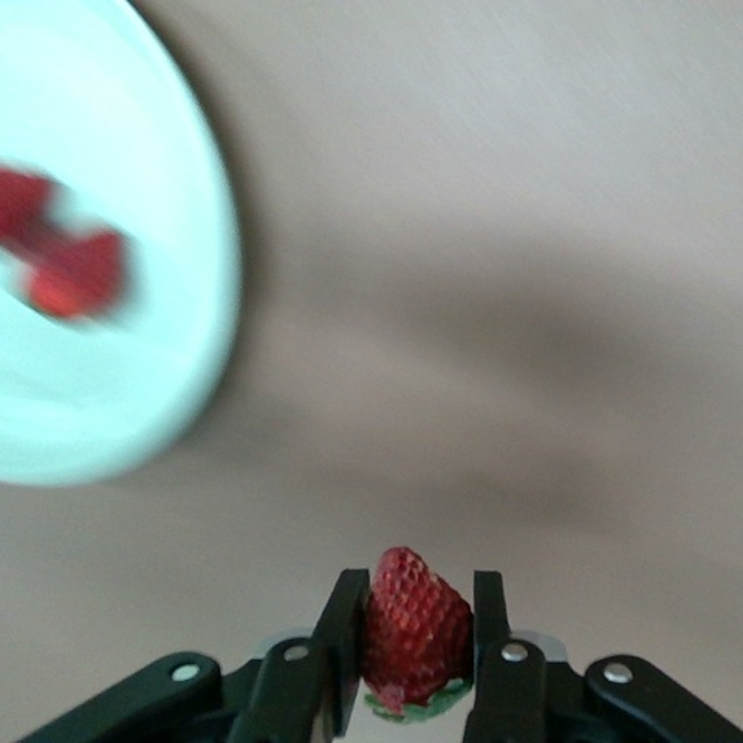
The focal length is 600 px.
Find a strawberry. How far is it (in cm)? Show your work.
Pixel: (409, 627)
Opposite edges: (417, 553), (417, 705)
Apparent size = 705 - 553 = 152 px
True size: about 3.4 cm
Depth = focal length * true size / apparent size = 600 * 3.4 / 152 = 13.4 cm
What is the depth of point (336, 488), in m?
0.248
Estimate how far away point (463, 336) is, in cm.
22.1
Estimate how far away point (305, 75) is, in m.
0.200
